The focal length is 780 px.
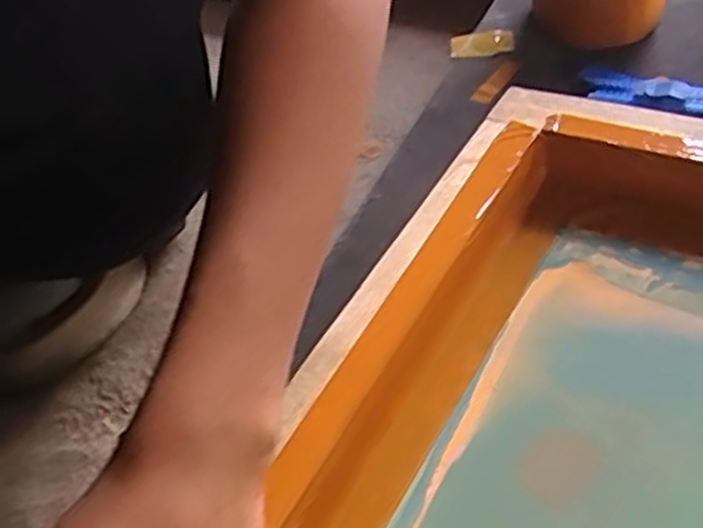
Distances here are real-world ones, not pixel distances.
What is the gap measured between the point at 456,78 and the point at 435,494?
0.978ft

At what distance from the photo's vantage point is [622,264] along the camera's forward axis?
39.5 centimetres

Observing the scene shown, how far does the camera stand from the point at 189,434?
276mm

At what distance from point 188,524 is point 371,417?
11.1 cm

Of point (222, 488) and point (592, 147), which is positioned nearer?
point (222, 488)

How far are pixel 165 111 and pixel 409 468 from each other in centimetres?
33.0

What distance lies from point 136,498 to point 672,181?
0.965 ft

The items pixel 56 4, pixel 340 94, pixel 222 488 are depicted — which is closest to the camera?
pixel 222 488

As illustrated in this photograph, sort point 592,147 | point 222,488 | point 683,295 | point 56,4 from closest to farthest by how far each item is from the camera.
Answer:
point 222,488 → point 683,295 → point 592,147 → point 56,4

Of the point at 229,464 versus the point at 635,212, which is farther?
the point at 635,212

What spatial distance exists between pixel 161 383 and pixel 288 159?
8.6 centimetres

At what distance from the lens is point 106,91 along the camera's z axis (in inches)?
22.45

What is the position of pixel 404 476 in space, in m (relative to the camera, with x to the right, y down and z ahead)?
(0.025, 0.092, 0.350)

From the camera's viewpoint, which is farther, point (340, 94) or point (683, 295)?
point (683, 295)

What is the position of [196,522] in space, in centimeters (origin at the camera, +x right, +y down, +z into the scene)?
(-4.5, 8.1, 27.0)

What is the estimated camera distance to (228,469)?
0.281 metres

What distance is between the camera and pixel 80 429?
19.26 inches

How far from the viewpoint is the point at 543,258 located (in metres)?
0.410

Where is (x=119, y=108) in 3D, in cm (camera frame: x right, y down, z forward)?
(-14.5, -10.4, 57.3)

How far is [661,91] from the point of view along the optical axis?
45.9 centimetres

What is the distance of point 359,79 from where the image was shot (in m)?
0.317

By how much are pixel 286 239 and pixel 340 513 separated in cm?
12.2

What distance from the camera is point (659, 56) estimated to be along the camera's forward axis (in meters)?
0.527
